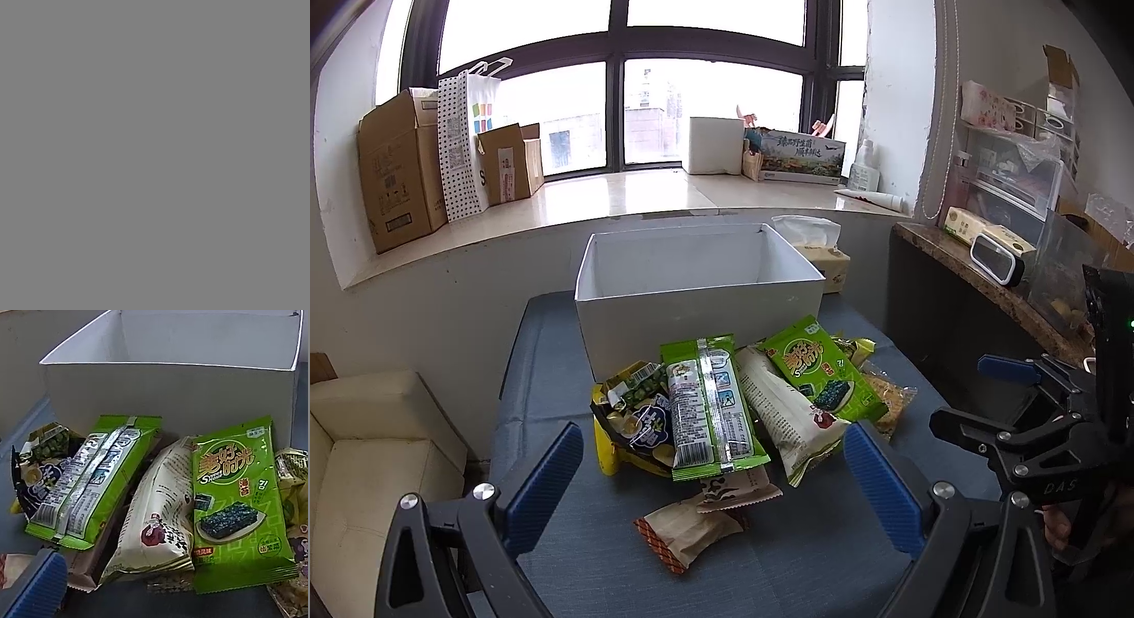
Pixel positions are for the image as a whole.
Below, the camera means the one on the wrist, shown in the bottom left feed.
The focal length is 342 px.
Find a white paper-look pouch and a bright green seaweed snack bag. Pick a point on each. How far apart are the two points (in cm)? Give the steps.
White paper-look pouch: pixel (156, 515), depth: about 23.5 cm
Bright green seaweed snack bag: pixel (239, 509), depth: about 26.3 cm
Offset across the image: about 6.1 cm
Depth offset = 26.3 - 23.5 = 2.8 cm
Straight-line distance = sqrt(offset across the image^2 + depth offset^2) = sqrt(6.1^2 + 2.8^2) = 6.7 cm
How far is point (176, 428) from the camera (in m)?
0.37
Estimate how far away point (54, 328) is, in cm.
61.1
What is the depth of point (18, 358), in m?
0.68
